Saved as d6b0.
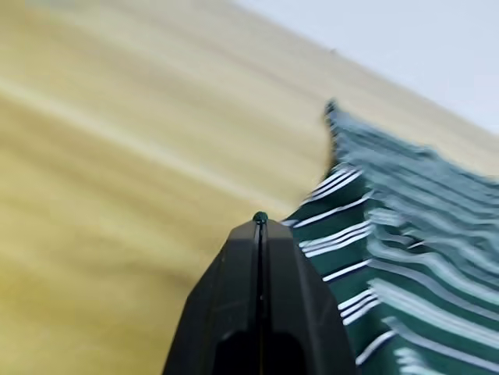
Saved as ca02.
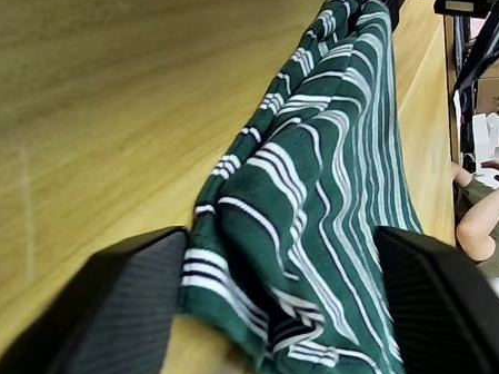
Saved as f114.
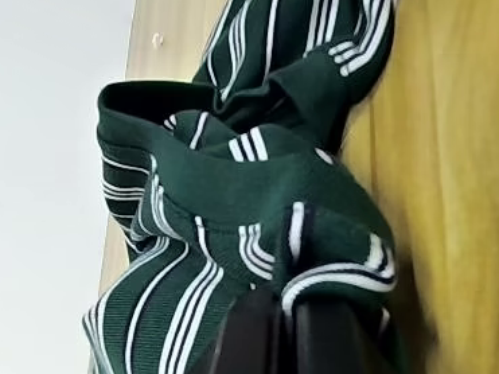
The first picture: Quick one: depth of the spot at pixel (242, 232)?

The camera is 0.083 m from the spot at pixel (242, 232).

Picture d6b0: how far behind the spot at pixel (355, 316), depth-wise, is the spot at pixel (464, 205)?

The gap is 0.147 m.

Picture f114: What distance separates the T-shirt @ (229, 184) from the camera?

0.116 m.

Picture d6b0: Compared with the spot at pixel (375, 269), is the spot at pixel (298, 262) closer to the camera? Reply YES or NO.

YES

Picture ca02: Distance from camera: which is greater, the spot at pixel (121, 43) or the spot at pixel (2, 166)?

The spot at pixel (121, 43), by depth.

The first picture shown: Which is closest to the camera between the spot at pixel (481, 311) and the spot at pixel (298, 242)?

The spot at pixel (298, 242).

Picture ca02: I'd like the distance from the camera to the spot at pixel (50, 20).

0.082 m.

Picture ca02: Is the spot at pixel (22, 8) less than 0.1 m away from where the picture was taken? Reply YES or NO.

YES

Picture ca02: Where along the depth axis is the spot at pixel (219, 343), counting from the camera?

I'd estimate 0.115 m.

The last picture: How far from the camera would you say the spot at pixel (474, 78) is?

Approximately 0.101 m.

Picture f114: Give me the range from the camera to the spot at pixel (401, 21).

0.132 m from the camera.

